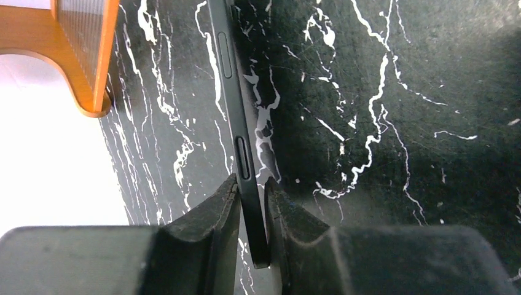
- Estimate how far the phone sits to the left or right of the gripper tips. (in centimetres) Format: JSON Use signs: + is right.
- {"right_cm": 0.4}
